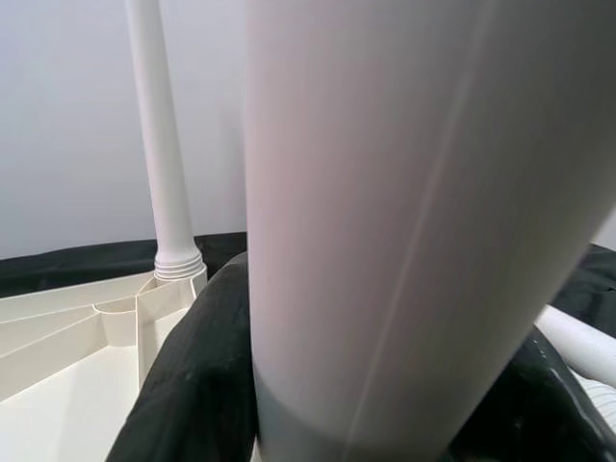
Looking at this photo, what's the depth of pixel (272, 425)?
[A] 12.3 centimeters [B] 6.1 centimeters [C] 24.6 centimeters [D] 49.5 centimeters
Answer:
[B]
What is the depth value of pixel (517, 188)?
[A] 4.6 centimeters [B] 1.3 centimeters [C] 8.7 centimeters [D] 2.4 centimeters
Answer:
[A]
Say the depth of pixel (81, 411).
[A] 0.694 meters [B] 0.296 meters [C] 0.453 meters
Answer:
[B]
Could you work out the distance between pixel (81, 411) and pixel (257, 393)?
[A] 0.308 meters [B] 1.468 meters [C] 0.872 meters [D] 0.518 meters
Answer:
[A]
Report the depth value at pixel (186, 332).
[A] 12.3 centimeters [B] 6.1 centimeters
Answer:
[B]
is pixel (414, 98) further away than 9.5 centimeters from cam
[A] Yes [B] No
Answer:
[B]
